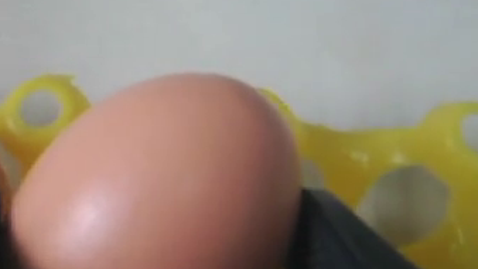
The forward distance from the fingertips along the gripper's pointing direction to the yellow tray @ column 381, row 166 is 0.052 metres.
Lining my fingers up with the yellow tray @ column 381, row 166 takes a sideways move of 0.058 metres to the right.
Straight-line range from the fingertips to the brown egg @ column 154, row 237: 0.026 metres.
